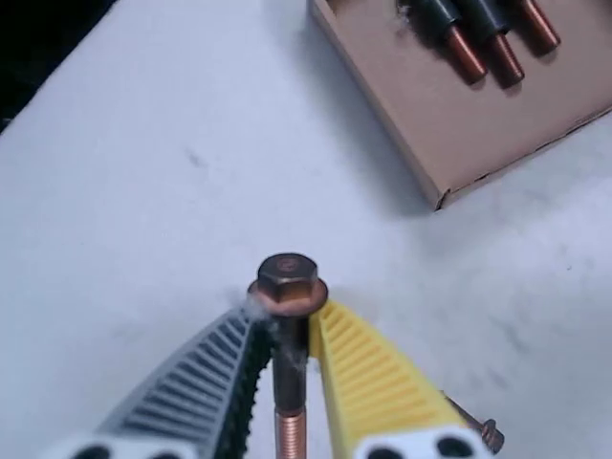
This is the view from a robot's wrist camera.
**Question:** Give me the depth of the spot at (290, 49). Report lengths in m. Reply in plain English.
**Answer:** The spot at (290, 49) appears at a camera distance of 0.281m.

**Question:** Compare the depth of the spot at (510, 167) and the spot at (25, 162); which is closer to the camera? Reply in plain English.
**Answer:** Between the spot at (510, 167) and the spot at (25, 162), the one that comes first in depth is the spot at (510, 167).

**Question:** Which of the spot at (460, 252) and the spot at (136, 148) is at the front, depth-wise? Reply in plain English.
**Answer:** Depth-wise, of the spot at (460, 252) and the spot at (136, 148), the nearer is the spot at (460, 252).

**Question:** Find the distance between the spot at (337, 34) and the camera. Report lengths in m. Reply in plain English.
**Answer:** The distance between the lens and the spot at (337, 34) is 0.236m.

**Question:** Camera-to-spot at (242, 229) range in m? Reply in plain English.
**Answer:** The range from the camera to the spot at (242, 229) is 0.272m.

